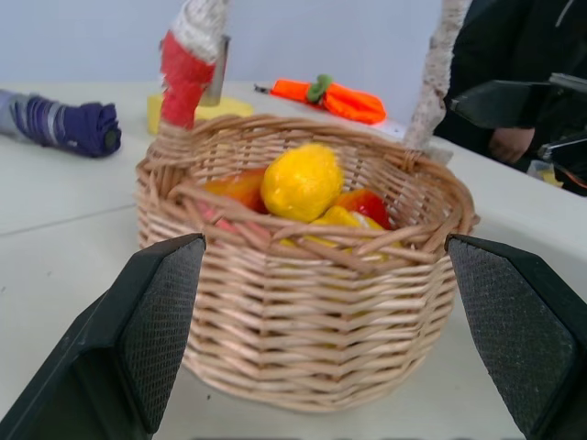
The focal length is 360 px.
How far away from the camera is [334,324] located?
0.152 meters

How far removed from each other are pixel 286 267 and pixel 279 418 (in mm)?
83

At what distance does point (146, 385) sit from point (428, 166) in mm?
237

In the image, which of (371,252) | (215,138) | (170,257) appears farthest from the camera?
(215,138)

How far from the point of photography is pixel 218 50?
144 millimetres

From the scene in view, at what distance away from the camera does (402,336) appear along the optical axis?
166 millimetres

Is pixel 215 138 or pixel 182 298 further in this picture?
pixel 215 138

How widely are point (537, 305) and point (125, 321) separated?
0.239ft

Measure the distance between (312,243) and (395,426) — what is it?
112 mm

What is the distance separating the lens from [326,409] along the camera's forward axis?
0.576ft

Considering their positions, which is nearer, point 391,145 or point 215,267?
point 215,267

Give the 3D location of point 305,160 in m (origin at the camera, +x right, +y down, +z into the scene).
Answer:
(0.009, -0.039, 0.239)

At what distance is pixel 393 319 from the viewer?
160mm

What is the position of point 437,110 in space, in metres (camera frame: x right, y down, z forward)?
(0.102, -0.077, 0.254)

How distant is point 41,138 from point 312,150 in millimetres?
300

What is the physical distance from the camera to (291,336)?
15.8 centimetres

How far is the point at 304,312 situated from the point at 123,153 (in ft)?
1.106

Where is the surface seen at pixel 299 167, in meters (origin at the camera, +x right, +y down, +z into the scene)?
(0.004, -0.034, 0.237)

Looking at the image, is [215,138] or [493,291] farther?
[215,138]

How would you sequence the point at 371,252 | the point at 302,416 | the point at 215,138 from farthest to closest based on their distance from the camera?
the point at 215,138, the point at 302,416, the point at 371,252

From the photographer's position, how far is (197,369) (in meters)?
0.182

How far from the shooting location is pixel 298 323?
155mm

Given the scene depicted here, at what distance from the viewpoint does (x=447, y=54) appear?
0.233 metres
